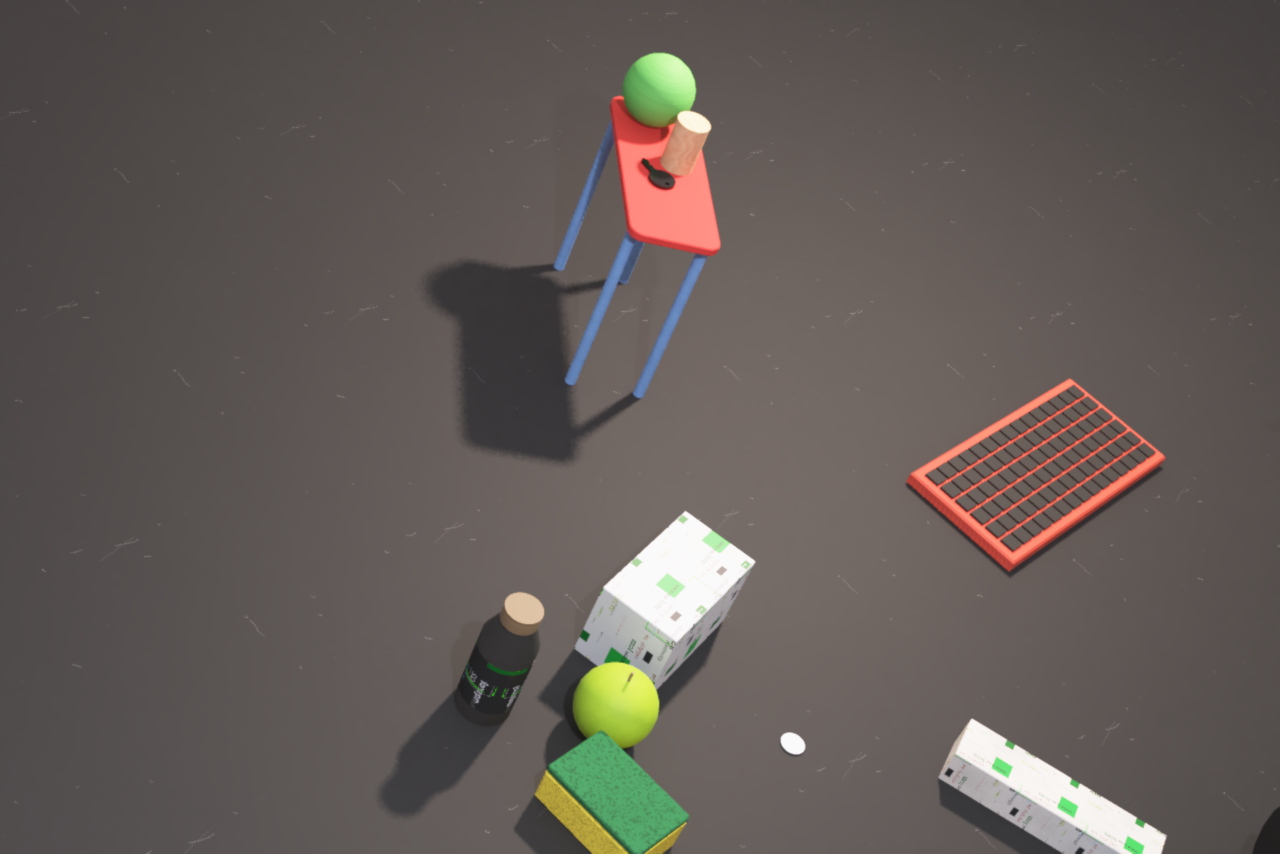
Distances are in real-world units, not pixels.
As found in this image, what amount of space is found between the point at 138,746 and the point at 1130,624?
930 millimetres

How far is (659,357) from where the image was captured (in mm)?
1791

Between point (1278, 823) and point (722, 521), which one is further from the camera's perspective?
point (722, 521)

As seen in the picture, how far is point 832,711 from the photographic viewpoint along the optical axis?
1.61 metres

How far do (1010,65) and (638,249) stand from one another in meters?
0.88

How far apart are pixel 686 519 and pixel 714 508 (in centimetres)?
14.1

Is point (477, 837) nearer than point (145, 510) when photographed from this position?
Yes

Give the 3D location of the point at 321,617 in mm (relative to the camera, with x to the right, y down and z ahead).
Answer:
(-245, 147, 1504)

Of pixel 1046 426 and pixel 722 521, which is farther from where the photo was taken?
pixel 1046 426

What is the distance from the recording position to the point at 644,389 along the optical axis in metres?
1.82

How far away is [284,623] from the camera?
1.49 metres

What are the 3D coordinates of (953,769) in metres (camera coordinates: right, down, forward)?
(0.254, 0.278, 1.586)

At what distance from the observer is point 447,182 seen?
1969mm

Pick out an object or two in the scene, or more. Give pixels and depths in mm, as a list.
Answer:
- box [665,601]: 1531 mm
- ball [658,89]: 1752 mm

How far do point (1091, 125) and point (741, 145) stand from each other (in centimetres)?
57.4

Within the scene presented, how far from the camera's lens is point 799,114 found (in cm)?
230.1

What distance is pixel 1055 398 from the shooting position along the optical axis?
79.54 inches

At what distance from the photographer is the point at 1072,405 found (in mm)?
2021
